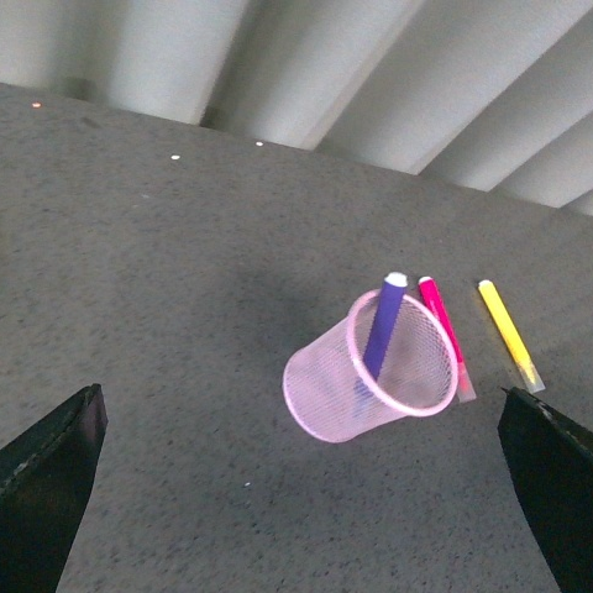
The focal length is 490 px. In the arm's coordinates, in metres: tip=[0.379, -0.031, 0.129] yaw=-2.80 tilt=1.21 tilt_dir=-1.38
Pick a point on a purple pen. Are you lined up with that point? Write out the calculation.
Purple pen: at (383, 324)
Where the gripper would land if lowered vertically: (104, 577)
Offset right in the image ≈ 0.145 m
Offset up in the image ≈ 0.151 m
Image right, in the arm's axes = (cos(yaw), sin(yaw)) = (cos(-2.80), sin(-2.80)) = (-0.942, -0.335)
Image up, in the arm's axes = (-sin(yaw), cos(yaw)) = (0.335, -0.942)
Move = offset right × image right + offset up × image up = 0.145 × (-0.942, -0.335) + 0.151 × (0.335, -0.942) = (-0.086, -0.191) m
Target = tip + move = (0.379, -0.031) + (-0.086, -0.191) = (0.293, -0.222) m
Length of the move = √((-0.086)² + (-0.191)²) = 0.209 m
Lined up (within 0.02 m)? 0.209 ≥ 0.02, so no
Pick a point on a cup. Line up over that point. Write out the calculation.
Cup: at (355, 382)
Where the gripper would land if lowered vertically: (104, 577)
Offset right in the image ≈ 0.120 m
Offset up in the image ≈ 0.105 m
Image right, in the arm's axes = (cos(yaw), sin(yaw)) = (cos(-2.80), sin(-2.80)) = (-0.942, -0.335)
Image up, in the arm's axes = (-sin(yaw), cos(yaw)) = (0.335, -0.942)
Move = offset right × image right + offset up × image up = 0.120 × (-0.942, -0.335) + 0.105 × (0.335, -0.942) = (-0.078, -0.139) m
Target = tip + move = (0.379, -0.031) + (-0.078, -0.139) = (0.301, -0.170) m
Length of the move = √((-0.078)² + (-0.139)²) = 0.159 m
Lined up to begin with (within 0.02 m)? 0.159 ≥ 0.02, so no
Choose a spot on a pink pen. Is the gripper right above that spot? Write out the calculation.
Pink pen: at (433, 297)
Where the gripper would land if lowered vertically: (104, 577)
Offset right in the image ≈ 0.279 m
Offset up in the image ≈ 0.270 m
Image right, in the arm's axes = (cos(yaw), sin(yaw)) = (cos(-2.80), sin(-2.80)) = (-0.942, -0.335)
Image up, in the arm's axes = (-sin(yaw), cos(yaw)) = (0.335, -0.942)
Move = offset right × image right + offset up × image up = 0.279 × (-0.942, -0.335) + 0.270 × (0.335, -0.942) = (-0.172, -0.348) m
Target = tip + move = (0.379, -0.031) + (-0.172, -0.348) = (0.207, -0.379) m
Length of the move = √((-0.172)² + (-0.348)²) = 0.388 m
Lined up (within 0.02 m)? 0.388 ≥ 0.02, so no
